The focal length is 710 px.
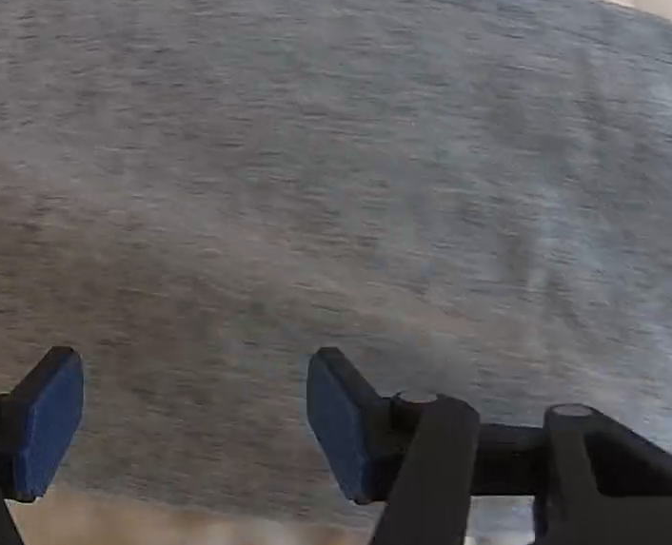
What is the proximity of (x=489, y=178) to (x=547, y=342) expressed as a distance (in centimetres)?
5.3

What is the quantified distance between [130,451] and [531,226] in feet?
0.440

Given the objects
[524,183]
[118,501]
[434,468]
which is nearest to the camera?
[434,468]

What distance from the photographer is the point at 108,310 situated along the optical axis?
191 mm

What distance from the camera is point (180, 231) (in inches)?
7.83

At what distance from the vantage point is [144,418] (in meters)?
0.186

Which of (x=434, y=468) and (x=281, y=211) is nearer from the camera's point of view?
(x=434, y=468)

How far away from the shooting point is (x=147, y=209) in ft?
0.655

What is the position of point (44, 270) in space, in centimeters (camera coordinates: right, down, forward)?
(-8.3, 0.0, 19.1)

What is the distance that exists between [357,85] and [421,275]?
6.3cm

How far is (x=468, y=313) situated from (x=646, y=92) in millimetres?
103

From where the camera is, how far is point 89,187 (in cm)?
20.0

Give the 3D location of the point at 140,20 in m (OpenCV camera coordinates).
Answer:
(-0.064, -0.084, 0.218)

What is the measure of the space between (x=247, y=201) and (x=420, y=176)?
53 mm

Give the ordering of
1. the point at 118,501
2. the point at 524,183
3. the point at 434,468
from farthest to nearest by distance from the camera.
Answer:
the point at 524,183 > the point at 118,501 > the point at 434,468

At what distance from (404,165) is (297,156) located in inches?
1.28

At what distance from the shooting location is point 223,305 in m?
0.194

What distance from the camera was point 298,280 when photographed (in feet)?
0.656

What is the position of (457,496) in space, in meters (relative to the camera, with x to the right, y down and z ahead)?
(0.015, 0.026, 0.080)

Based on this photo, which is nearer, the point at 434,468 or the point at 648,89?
the point at 434,468

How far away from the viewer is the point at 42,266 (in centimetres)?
19.1

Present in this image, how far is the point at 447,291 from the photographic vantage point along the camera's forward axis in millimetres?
206

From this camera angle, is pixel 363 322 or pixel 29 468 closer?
pixel 29 468
